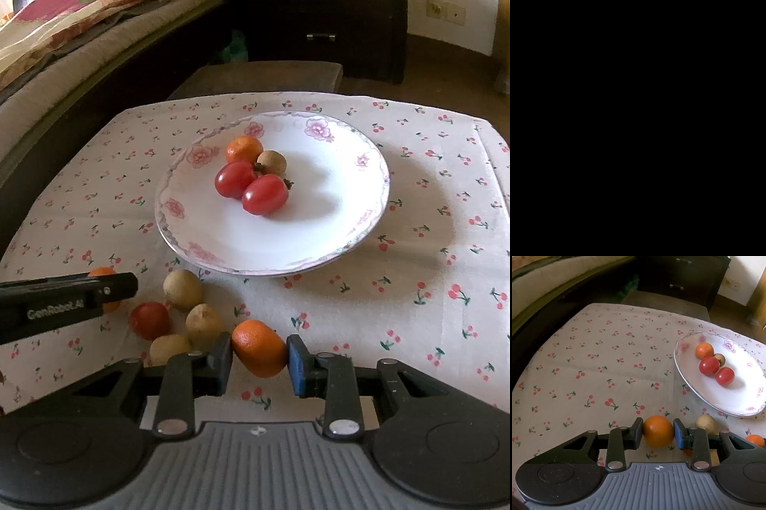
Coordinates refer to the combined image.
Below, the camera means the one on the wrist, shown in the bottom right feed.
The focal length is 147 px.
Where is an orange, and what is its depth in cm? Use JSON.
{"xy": [658, 431], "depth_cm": 13.6}
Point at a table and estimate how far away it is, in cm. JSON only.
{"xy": [601, 365], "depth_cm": 21.5}
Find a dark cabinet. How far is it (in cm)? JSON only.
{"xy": [679, 277], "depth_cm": 73.9}
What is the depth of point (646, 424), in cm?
14.3
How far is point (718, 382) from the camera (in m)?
0.22
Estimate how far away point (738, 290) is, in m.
1.00
